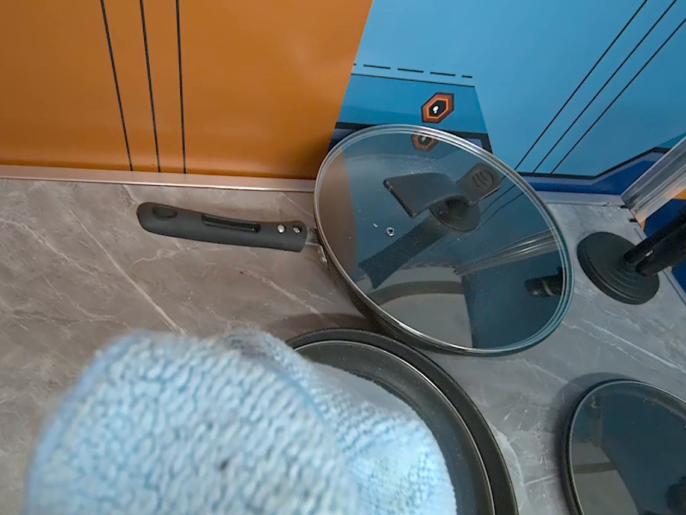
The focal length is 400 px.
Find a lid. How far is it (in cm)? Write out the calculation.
Location: (396, 228)
Opposite edges: (343, 140), (541, 339)
Size in pixels = √((541 - 343)² + (339 - 140)²) = 281 px
Real size ≈ 31.0 cm
Distance from the camera = focal length × real size / size in pixels = 400 × 31.0 / 281 = 44.1 cm
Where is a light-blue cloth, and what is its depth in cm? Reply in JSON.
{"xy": [220, 456], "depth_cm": 7.2}
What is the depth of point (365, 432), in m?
0.09
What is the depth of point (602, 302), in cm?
57.0
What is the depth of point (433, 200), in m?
0.36
